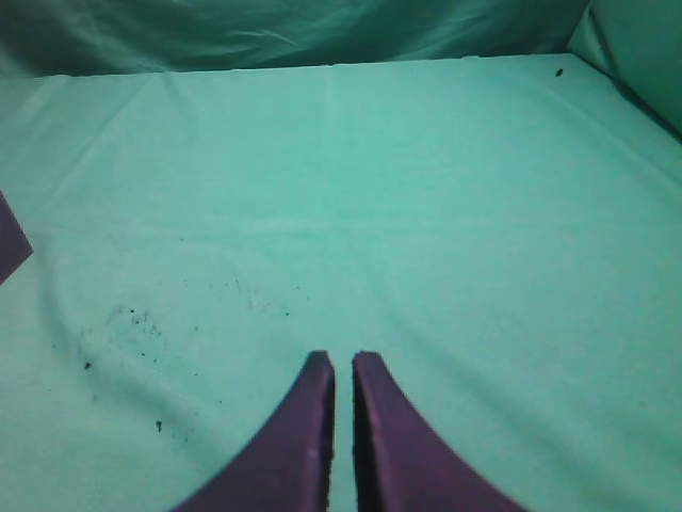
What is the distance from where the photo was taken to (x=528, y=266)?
0.346 metres

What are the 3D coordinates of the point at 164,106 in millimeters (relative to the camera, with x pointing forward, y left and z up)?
(602, 205, 150)

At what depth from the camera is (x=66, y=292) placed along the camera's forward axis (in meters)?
0.355

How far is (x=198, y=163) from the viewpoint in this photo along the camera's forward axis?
487 millimetres

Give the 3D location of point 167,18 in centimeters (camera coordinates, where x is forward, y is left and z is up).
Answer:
(69.3, 23.1, 28.6)

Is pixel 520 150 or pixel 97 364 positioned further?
pixel 520 150

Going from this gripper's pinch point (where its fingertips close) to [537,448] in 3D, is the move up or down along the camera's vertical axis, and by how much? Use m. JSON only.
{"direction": "down", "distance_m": 0.073}

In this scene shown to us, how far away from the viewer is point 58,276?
1.211ft

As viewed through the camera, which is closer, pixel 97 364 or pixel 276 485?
pixel 276 485

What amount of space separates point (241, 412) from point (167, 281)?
12.5cm

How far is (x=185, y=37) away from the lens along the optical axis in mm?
707

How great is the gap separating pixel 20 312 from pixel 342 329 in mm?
212

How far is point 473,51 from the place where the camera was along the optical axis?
693 mm

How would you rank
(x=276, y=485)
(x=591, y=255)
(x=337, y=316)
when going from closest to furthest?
(x=276, y=485) < (x=337, y=316) < (x=591, y=255)

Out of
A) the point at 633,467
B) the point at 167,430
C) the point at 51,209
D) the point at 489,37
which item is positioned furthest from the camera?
the point at 489,37

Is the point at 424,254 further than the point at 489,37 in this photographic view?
No

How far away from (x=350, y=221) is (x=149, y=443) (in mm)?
206

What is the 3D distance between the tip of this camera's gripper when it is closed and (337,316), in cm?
20.1

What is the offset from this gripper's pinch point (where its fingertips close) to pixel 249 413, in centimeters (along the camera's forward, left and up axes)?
(14.9, 4.7, -6.5)

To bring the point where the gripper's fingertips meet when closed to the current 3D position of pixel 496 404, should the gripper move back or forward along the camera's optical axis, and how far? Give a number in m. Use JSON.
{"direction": "forward", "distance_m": 0.144}

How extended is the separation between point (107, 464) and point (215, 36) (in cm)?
59.0

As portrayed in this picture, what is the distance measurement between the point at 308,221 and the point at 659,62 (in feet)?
1.225

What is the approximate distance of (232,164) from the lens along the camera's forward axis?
48.3cm

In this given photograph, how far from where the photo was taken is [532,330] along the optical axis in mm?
302

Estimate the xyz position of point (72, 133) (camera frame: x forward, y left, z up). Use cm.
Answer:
(55.8, 28.6, 10.9)

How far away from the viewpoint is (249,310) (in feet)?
1.081

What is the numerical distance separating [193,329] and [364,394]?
24.8cm
